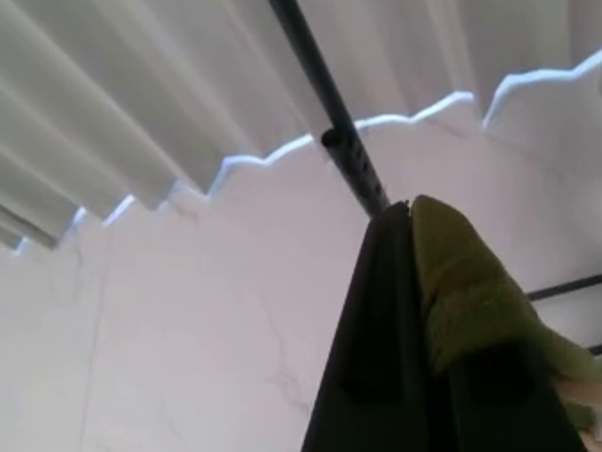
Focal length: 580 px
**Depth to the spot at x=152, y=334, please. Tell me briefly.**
Maybe 5.0 ft.

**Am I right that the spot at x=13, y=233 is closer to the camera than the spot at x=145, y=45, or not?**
no

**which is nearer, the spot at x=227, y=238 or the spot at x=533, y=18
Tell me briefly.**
The spot at x=533, y=18.

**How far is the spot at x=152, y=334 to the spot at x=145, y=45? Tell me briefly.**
Best guess: 2.3 ft.

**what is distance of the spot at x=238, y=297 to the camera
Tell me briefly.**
Approximately 4.9 ft.

